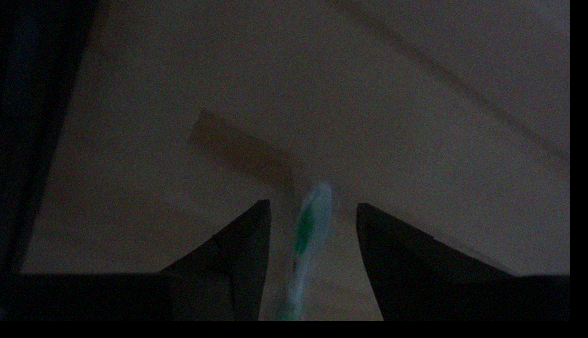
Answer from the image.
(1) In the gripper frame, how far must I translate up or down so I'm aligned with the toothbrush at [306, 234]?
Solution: down 0.8 in
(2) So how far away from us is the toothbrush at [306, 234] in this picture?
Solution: about 5.2 in
